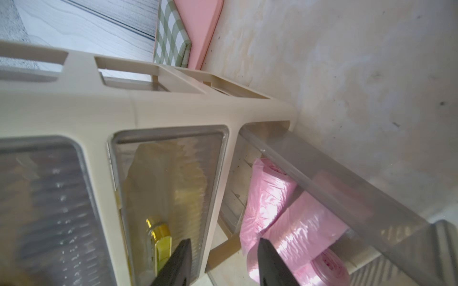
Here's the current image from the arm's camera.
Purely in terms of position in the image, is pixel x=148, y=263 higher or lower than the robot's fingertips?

lower

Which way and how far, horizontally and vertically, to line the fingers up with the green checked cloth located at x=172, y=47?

0.108 m left; 0.117 m up

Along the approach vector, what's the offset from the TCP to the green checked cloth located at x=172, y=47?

0.302 m

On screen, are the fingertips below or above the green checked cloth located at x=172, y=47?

below

